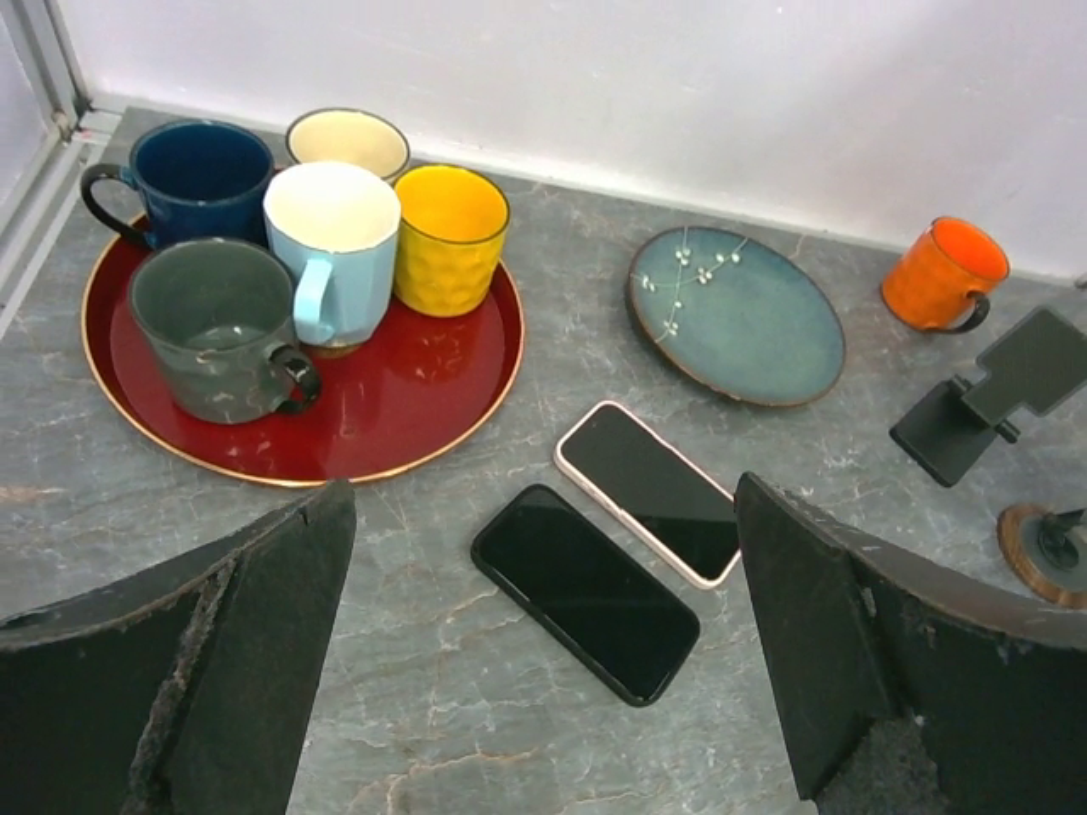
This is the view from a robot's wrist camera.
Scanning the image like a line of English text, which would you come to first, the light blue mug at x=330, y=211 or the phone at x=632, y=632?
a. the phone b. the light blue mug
b.
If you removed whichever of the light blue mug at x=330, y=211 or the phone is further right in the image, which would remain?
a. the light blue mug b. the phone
a.
